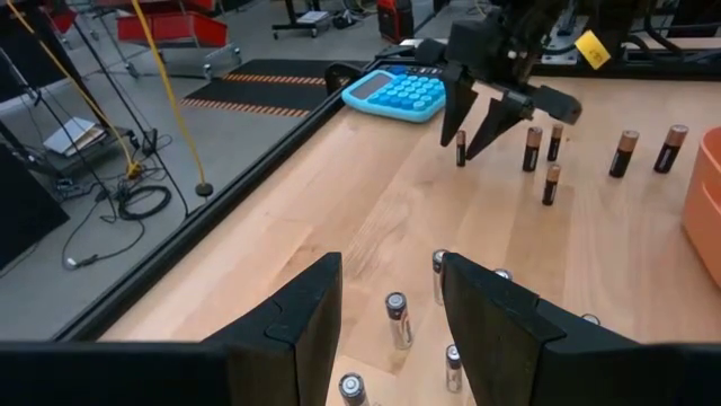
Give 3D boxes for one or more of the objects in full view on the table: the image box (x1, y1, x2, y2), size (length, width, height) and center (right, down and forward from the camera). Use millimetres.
- silver battery: [385, 292, 412, 350], [13, 13, 50], [28, 86, 256] mm

